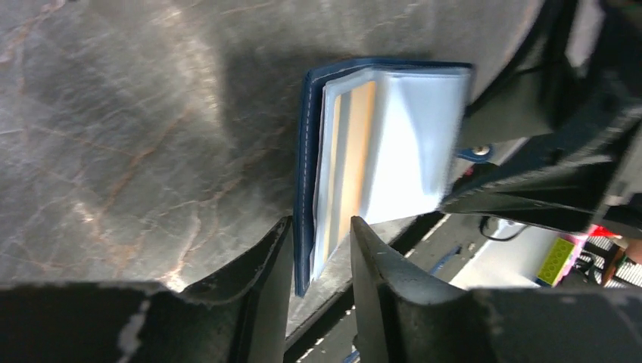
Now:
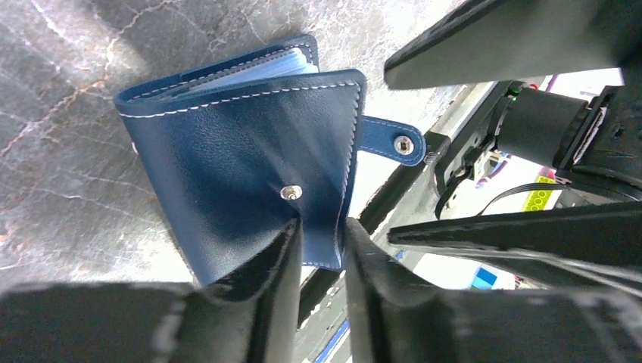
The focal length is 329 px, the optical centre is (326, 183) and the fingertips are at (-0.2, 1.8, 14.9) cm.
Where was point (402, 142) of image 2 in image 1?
[480, 147]
